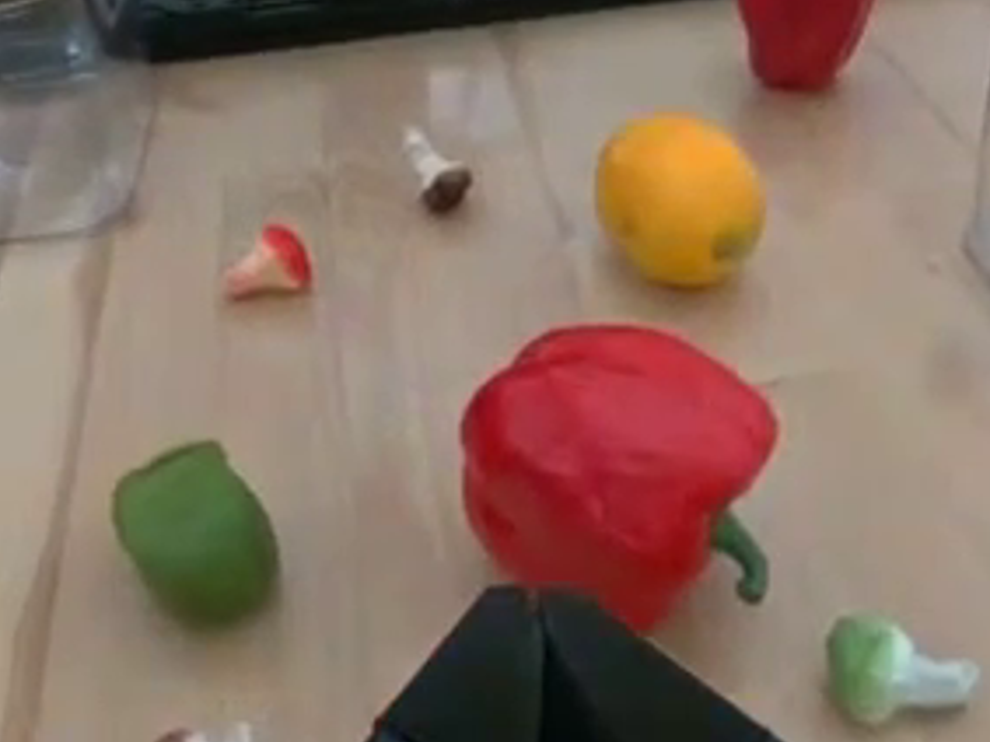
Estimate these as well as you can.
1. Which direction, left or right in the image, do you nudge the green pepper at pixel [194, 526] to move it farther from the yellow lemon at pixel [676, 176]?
left
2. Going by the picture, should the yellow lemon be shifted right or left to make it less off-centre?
left
